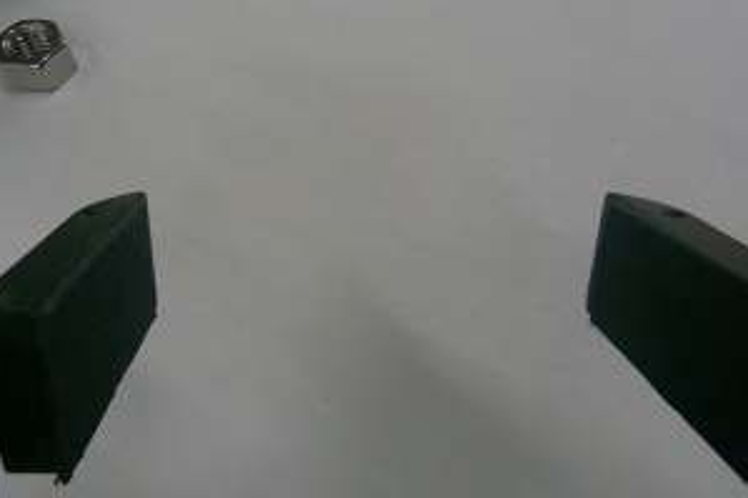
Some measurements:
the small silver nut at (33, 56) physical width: 2.0 cm
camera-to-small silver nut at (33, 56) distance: 16.7 cm
